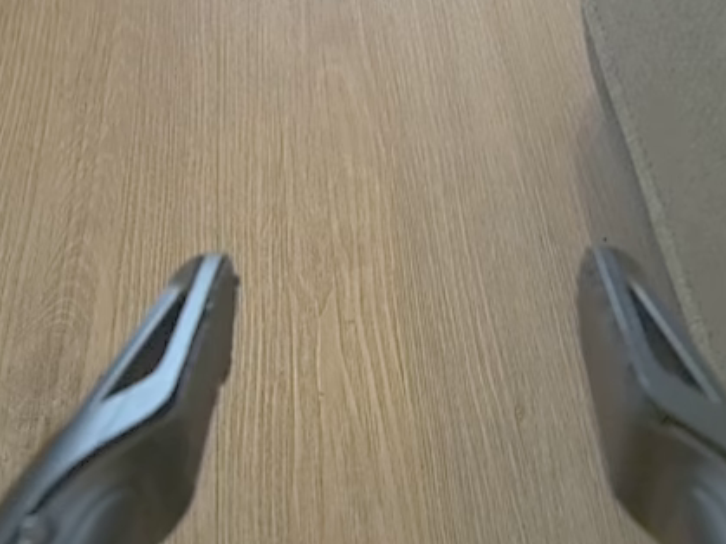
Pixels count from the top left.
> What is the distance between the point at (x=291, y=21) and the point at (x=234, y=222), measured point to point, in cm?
15.0 cm
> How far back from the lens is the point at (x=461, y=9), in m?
0.539 m
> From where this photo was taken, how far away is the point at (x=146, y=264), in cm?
45.9 cm
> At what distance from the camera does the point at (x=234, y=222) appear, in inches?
18.5 in
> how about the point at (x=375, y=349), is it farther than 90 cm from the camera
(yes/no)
No
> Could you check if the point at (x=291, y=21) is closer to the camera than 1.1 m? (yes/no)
Yes
